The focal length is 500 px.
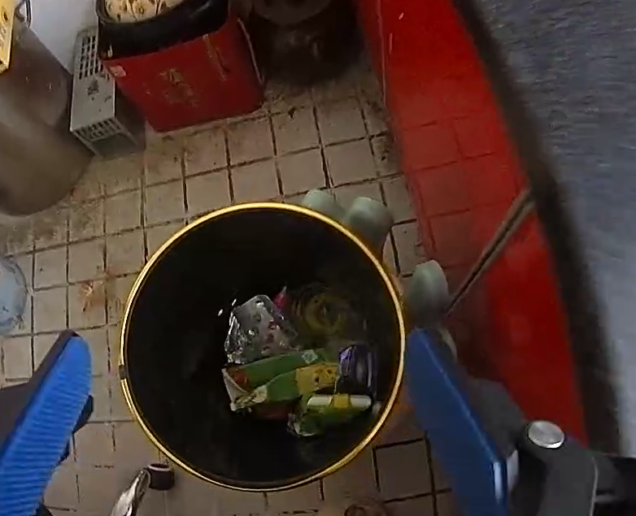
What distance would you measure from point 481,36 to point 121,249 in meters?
0.97

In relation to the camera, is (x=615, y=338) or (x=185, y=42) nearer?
(x=615, y=338)

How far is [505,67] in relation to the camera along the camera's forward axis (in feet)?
0.47

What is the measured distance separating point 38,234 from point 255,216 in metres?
0.84

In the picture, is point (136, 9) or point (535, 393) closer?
point (535, 393)

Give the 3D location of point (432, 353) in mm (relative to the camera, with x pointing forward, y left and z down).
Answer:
(109, -26, 21)

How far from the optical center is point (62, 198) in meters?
1.05

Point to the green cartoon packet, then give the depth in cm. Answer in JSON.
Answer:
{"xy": [280, 380], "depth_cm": 56.1}

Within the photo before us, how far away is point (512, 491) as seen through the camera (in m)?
0.07

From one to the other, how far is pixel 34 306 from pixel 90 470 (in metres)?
0.39

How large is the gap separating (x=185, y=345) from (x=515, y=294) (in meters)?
0.35

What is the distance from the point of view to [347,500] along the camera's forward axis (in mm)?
799

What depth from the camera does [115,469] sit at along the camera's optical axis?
2.841 feet

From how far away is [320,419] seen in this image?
54.2cm

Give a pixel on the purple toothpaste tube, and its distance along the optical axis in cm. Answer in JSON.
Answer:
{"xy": [358, 364], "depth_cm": 55.9}

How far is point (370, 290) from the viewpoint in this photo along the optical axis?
0.47 meters

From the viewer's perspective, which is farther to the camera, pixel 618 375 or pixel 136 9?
pixel 136 9

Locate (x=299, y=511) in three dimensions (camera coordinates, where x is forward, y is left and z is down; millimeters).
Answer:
(815, 20, 455)

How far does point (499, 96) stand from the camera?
0.15 meters
